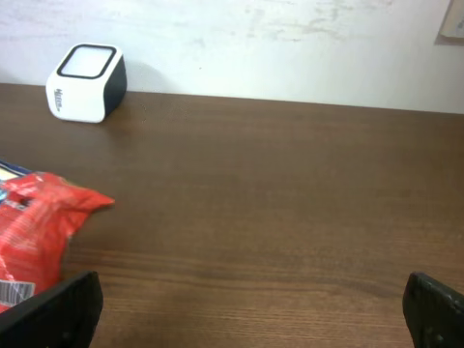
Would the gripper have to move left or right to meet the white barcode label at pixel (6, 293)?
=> left
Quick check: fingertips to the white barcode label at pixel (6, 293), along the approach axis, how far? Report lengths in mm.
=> 95
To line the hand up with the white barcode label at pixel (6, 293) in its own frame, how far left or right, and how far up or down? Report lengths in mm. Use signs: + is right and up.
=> -178, -101
